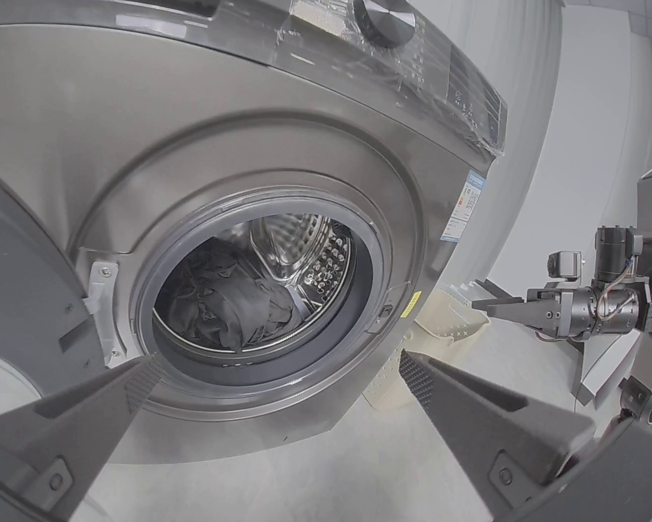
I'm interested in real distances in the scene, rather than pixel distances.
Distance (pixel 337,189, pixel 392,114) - 3.5 in
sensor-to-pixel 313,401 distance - 18.5 in
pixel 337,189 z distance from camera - 9.6 in
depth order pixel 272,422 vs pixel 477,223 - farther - pixel 477,223
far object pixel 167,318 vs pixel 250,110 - pixel 167,318
